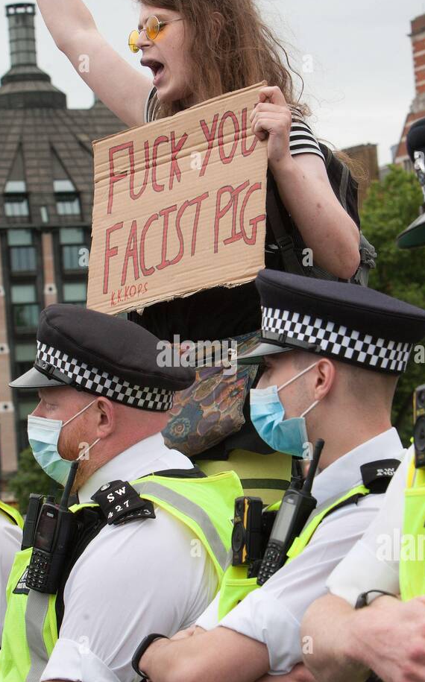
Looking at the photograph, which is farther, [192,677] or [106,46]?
[106,46]

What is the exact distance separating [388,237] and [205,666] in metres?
36.9

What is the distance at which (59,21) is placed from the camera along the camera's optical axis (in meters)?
5.72

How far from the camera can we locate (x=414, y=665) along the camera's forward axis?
2828 millimetres

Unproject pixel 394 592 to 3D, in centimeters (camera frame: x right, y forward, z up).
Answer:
(41, 322, -57)

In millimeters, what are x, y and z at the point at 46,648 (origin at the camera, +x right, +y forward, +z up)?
(-507, 4340, -939)

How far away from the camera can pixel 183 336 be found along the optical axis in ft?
16.3

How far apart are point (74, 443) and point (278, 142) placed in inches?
46.0

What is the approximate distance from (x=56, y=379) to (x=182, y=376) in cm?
42

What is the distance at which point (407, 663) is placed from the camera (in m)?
2.84

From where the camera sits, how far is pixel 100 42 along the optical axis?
5.62 meters

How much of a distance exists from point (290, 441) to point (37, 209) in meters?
67.7

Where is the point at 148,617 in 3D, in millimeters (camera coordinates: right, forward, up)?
(-188, 4137, -805)

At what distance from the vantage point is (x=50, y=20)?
5743 mm

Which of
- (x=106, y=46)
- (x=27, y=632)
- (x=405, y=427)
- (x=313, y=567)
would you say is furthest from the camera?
(x=405, y=427)

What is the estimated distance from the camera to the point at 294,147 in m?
4.57

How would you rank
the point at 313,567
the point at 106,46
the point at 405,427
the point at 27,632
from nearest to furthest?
the point at 313,567
the point at 27,632
the point at 106,46
the point at 405,427

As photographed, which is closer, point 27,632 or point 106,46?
point 27,632

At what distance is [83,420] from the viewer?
464cm

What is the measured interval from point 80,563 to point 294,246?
1.21m

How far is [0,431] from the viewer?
67.2m

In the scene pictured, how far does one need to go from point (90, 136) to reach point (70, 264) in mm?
6798
